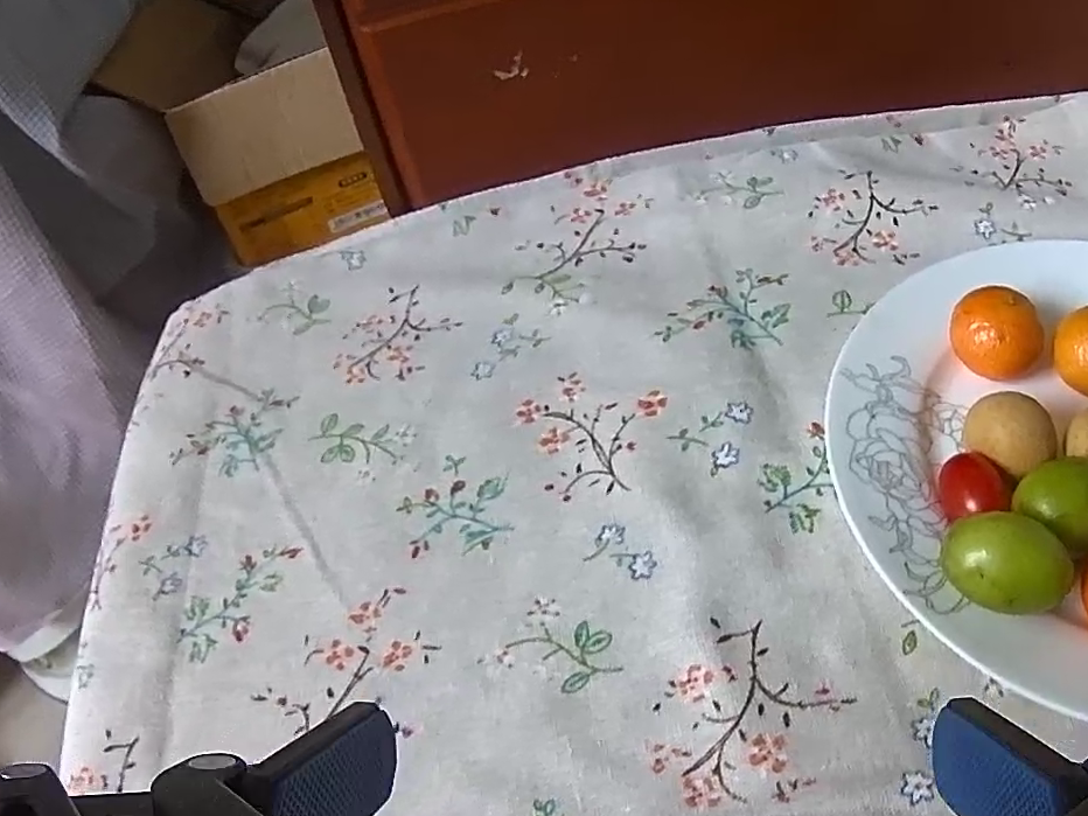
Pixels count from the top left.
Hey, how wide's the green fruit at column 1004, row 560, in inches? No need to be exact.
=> 1 inch
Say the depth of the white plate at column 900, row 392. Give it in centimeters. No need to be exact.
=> 28 centimeters
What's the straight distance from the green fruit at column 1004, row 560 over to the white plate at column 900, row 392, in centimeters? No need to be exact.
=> 9 centimeters
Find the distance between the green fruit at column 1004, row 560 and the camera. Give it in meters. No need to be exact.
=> 0.21 meters
